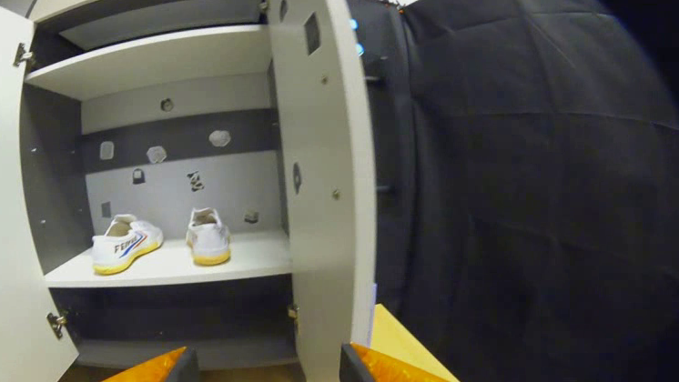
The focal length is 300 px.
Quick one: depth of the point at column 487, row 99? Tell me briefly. Measured from the camera, the point at column 487, row 99 is 81 cm away.
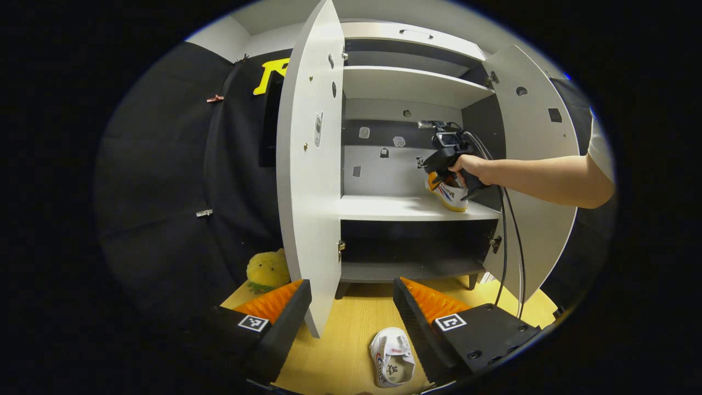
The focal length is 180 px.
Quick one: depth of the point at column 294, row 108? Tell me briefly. Measured from the camera, the point at column 294, row 108 is 13 cm away.
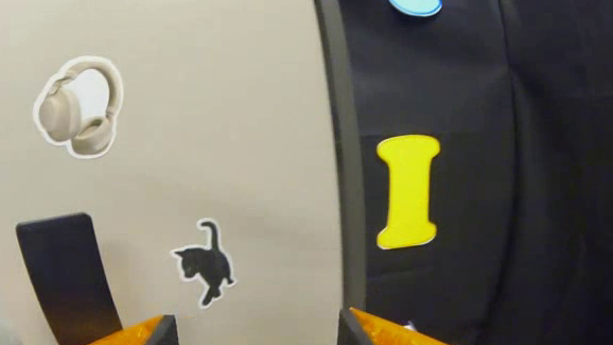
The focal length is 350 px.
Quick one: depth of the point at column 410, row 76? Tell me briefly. Measured from the camera, the point at column 410, row 76 is 79 cm away.
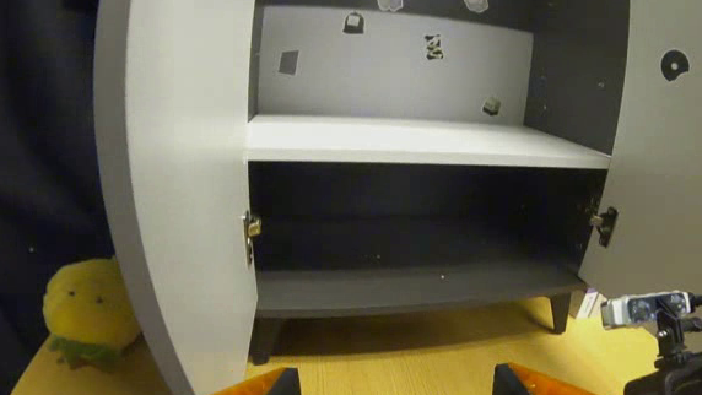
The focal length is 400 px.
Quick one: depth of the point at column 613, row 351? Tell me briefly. Measured from the camera, the point at column 613, row 351 is 45 cm away.
